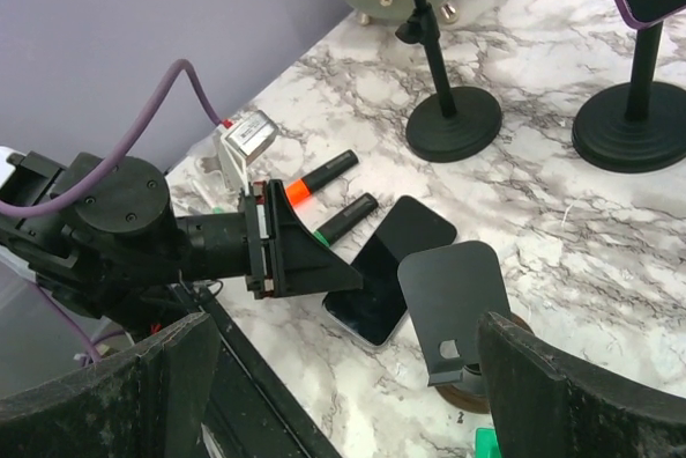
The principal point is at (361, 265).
(1) In centimetres, what is the displacement from the camera's optical center to the phone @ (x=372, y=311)? Use the axes x forward, y left, z up.
Solution: [43.8, -1.0, -4.4]
